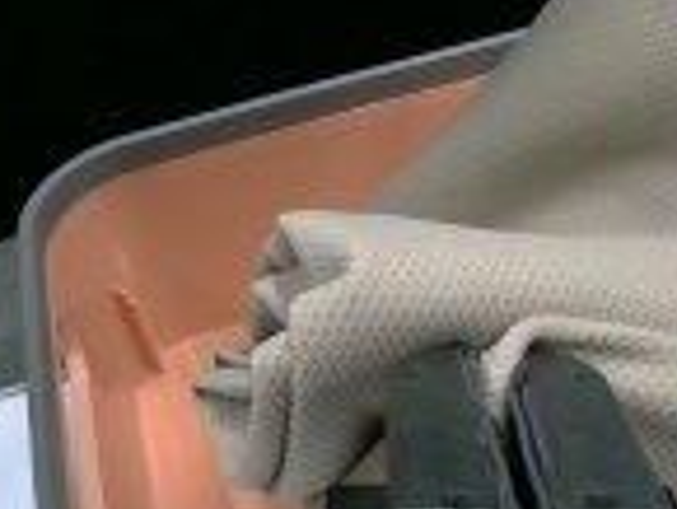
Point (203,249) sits 14 inches from the camera.
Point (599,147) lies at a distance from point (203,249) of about 8 inches.
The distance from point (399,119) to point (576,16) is 7 inches.
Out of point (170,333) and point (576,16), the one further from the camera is point (170,333).
